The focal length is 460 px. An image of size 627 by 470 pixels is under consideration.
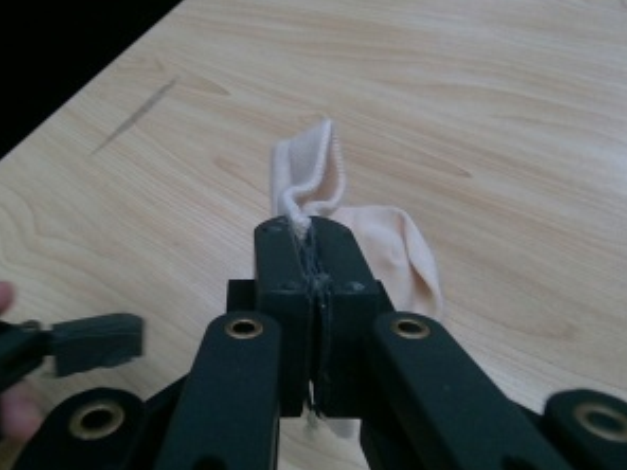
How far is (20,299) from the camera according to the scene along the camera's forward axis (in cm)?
25.8

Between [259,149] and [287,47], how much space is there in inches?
3.99

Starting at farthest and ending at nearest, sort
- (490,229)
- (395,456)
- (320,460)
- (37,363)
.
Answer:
1. (490,229)
2. (320,460)
3. (37,363)
4. (395,456)

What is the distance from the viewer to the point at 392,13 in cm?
34.7

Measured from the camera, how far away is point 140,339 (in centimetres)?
20.4

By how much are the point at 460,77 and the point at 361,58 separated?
6.9cm

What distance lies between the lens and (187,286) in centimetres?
24.7

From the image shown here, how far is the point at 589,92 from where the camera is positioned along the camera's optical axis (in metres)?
0.279

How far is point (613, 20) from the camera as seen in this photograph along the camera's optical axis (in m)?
0.307

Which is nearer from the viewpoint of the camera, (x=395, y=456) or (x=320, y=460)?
(x=395, y=456)

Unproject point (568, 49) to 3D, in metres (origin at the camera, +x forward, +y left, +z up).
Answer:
(0.300, -0.156, 0.114)

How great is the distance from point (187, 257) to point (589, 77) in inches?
10.07

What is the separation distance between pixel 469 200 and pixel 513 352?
0.082m

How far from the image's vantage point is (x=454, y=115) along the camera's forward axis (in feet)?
0.935

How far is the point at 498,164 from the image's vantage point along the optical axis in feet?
0.859

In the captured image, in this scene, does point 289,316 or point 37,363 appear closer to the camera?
point 289,316

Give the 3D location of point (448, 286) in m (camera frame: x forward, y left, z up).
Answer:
(0.228, -0.063, -0.025)

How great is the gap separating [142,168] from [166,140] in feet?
0.087

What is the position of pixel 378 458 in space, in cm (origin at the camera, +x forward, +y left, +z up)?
(7.1, -0.9, -3.4)

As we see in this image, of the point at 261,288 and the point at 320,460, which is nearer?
the point at 261,288

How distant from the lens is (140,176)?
0.297 metres

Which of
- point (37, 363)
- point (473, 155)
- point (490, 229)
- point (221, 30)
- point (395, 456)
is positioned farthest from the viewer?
point (221, 30)

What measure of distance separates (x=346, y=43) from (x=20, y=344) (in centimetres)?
28.4
